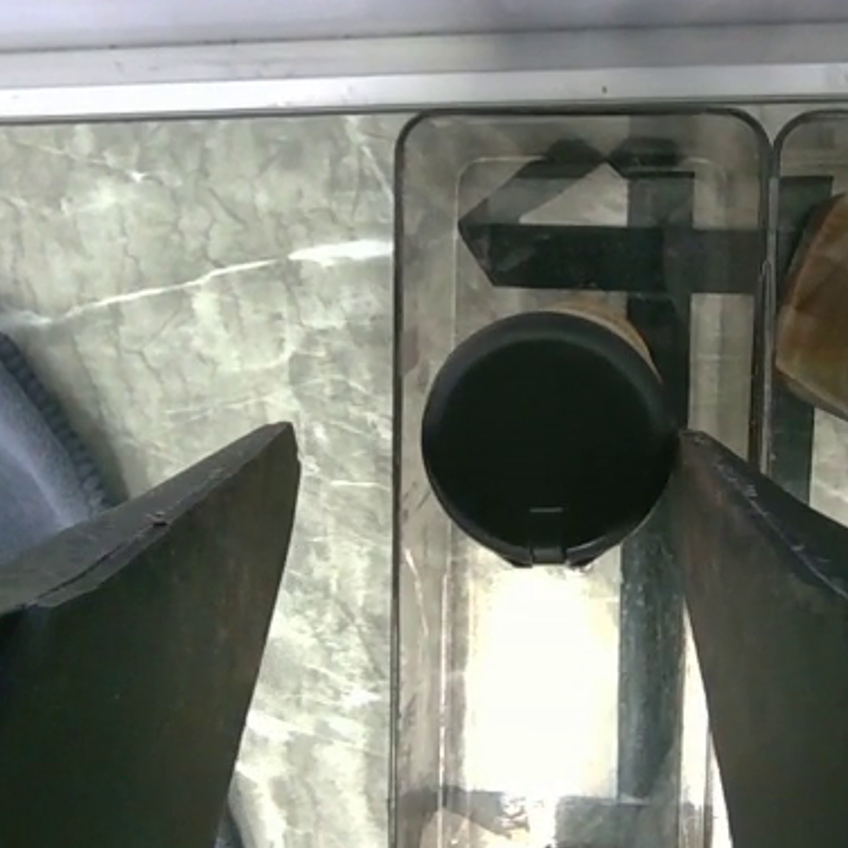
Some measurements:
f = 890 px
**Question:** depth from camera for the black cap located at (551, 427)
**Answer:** 13.9 cm

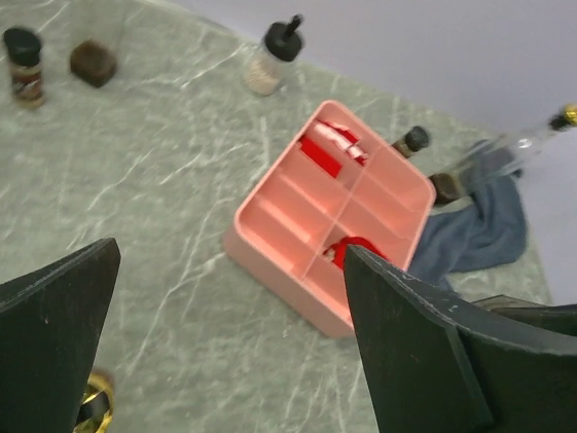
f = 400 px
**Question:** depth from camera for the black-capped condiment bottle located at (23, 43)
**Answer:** 44.6 cm

